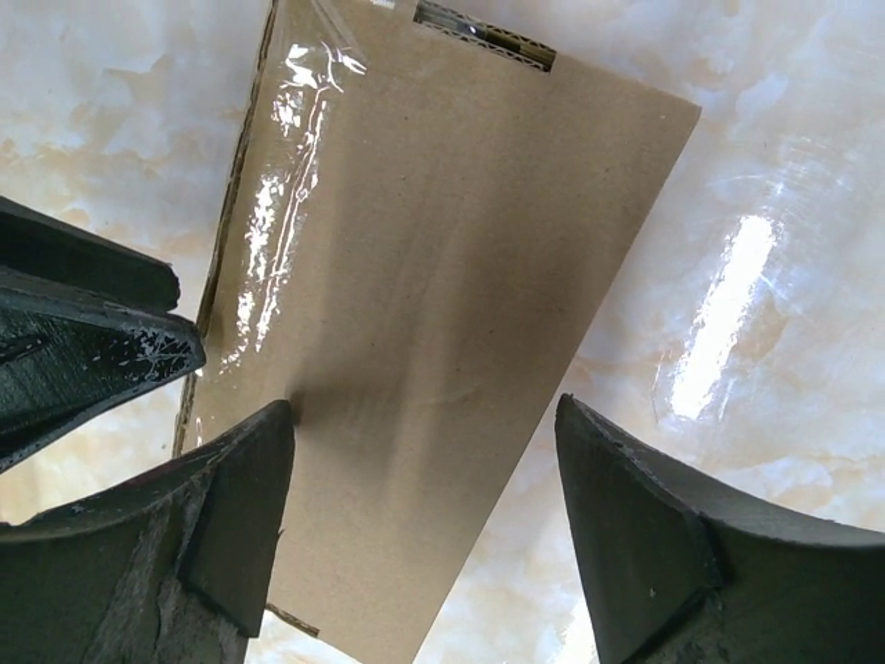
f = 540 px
(1) How far forward along the tool axis does the box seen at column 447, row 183 sit relative to the gripper's fingertips?
Solution: About 22 millimetres.
(2) am I lined up on the box to within 30 millimetres
True or false?
Solution: False.
